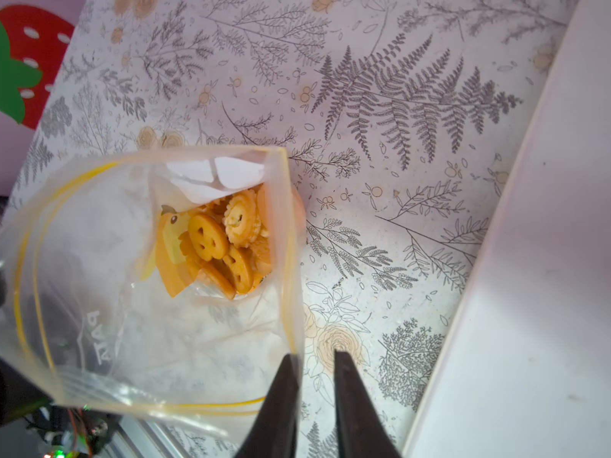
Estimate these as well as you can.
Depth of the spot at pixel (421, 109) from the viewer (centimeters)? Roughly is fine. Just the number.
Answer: 20
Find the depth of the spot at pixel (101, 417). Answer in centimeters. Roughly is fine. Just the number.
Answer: 30
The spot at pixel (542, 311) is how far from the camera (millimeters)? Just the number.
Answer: 167
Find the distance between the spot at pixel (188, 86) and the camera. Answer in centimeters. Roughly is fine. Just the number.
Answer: 29
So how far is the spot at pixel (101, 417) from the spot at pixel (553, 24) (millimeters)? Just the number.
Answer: 535
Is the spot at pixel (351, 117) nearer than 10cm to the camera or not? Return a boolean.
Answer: false
